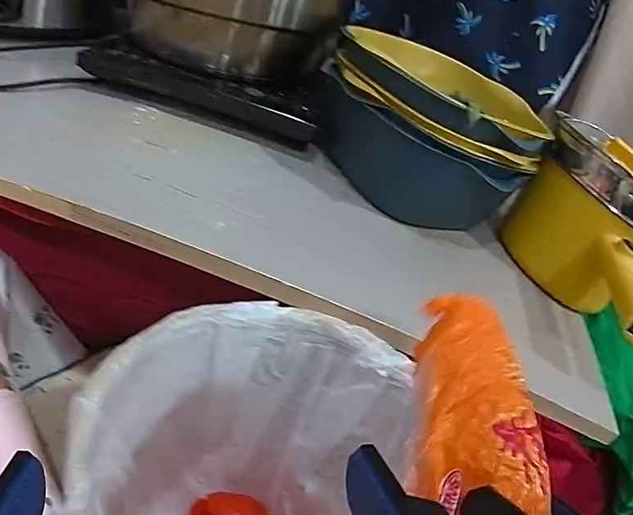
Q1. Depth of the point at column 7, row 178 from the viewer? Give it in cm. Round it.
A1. 33 centimetres

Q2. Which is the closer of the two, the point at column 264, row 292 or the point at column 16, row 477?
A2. The point at column 16, row 477

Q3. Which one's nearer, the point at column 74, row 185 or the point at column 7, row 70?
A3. The point at column 74, row 185

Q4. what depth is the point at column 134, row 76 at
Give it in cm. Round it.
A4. 49 centimetres

